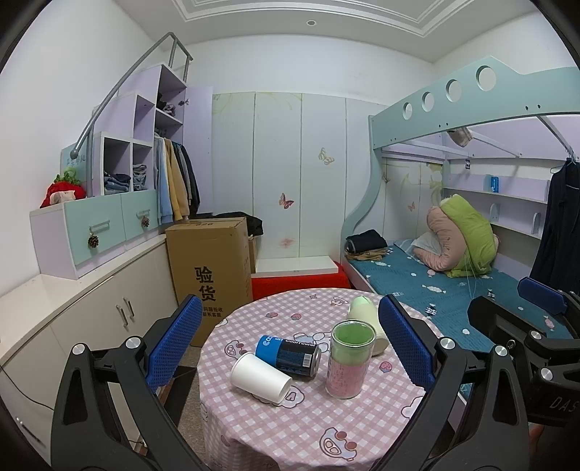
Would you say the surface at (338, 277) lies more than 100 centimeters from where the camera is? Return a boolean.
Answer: true
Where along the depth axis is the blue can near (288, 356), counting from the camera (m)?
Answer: about 0.347 meters
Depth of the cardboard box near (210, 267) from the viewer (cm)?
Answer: about 117.8 centimeters
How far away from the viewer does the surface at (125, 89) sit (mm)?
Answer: about 998 millimeters
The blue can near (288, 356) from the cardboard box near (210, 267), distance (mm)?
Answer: about 943 millimeters
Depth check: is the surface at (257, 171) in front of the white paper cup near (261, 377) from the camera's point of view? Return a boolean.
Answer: false
